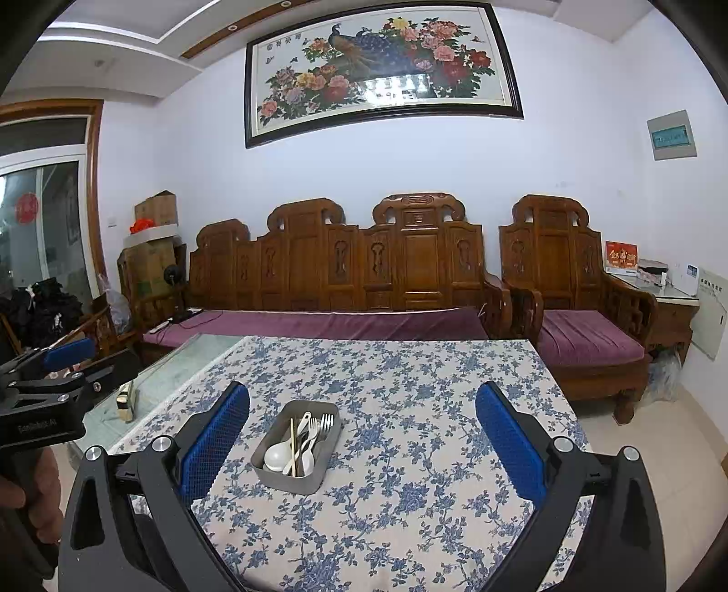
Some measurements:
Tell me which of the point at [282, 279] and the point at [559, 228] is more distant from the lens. The point at [282, 279].
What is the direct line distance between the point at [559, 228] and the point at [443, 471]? Approx. 1.513 meters.
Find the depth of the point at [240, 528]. Approx. 0.316 meters.
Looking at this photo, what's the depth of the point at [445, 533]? Approx. 0.301 meters.
